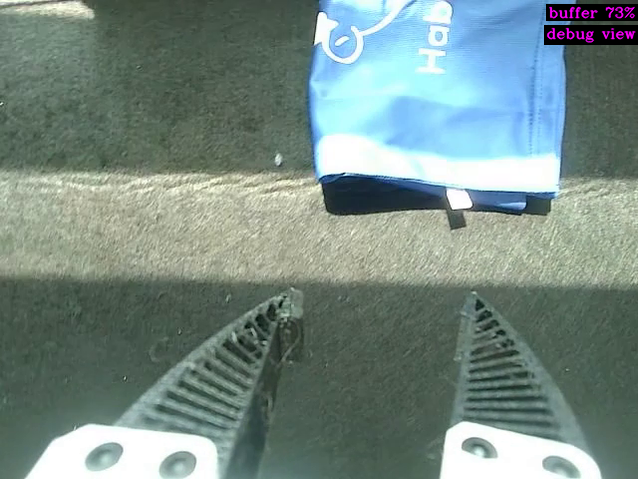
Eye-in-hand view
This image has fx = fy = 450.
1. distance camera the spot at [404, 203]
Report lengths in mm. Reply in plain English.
From the lens, the spot at [404, 203] is about 331 mm away.
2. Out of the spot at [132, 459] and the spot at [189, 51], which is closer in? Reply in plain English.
Of the spot at [189, 51] and the spot at [132, 459], the one nearer the lens is the spot at [132, 459].
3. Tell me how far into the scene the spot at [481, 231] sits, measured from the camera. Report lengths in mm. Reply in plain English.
The spot at [481, 231] has a depth from the camera of 336 mm.
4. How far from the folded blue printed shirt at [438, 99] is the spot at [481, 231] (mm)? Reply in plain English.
From the spot at [481, 231] to the folded blue printed shirt at [438, 99] it is 101 mm.
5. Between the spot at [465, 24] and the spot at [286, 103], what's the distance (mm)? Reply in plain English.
The 3D distance between the spot at [465, 24] and the spot at [286, 103] comes to 141 mm.
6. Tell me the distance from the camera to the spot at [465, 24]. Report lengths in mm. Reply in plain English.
The spot at [465, 24] has a depth from the camera of 329 mm.
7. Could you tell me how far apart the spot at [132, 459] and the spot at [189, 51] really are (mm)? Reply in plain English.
Measured in 3D, the distance from the spot at [132, 459] to the spot at [189, 51] is 304 mm.
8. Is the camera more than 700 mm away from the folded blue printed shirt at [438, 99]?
No.
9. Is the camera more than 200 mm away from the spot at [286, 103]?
Yes.
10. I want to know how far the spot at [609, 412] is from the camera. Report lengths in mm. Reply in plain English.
The distance between the lens and the spot at [609, 412] is 334 mm.
